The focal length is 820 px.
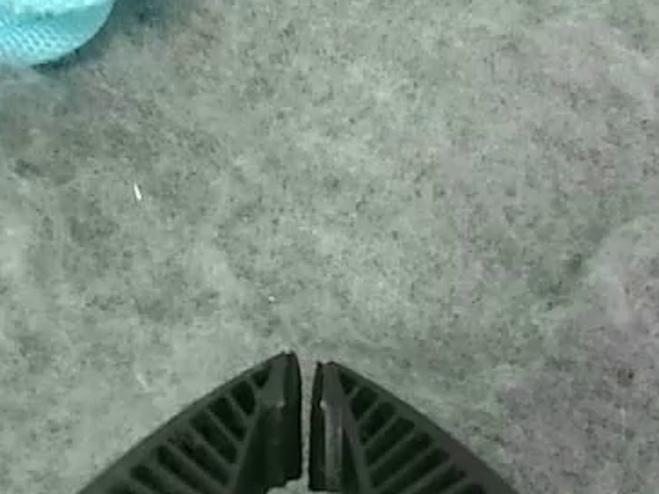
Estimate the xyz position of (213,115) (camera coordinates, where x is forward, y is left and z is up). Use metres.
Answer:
(0.167, 0.023, 0.027)

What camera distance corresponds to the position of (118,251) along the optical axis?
0.157m

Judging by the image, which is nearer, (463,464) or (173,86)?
(463,464)

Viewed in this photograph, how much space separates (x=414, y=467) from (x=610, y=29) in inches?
4.97

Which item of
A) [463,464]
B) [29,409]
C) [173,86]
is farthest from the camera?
[173,86]

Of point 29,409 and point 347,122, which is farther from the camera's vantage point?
point 347,122

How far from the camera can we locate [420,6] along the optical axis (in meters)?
0.181

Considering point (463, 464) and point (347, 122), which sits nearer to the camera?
point (463, 464)

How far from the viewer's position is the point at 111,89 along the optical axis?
165mm

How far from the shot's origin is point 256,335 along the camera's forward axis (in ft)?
0.513

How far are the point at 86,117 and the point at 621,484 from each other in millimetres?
127

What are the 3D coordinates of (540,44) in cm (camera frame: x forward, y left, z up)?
(18.3, -4.7, 4.6)

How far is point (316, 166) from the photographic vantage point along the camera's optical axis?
16.7 centimetres

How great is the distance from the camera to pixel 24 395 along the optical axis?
0.485 ft

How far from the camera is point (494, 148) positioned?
0.174 metres

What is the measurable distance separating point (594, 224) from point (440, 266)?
3.6 cm

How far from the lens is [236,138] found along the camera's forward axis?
0.166 m

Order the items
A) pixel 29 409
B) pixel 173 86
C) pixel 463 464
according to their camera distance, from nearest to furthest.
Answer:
pixel 463 464 → pixel 29 409 → pixel 173 86

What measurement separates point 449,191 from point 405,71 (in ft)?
0.093

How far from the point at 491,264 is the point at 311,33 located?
6.2cm

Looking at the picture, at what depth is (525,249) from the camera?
169 mm

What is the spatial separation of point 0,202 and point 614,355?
12.4 centimetres

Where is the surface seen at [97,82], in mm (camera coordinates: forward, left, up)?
(165, 46, 33)
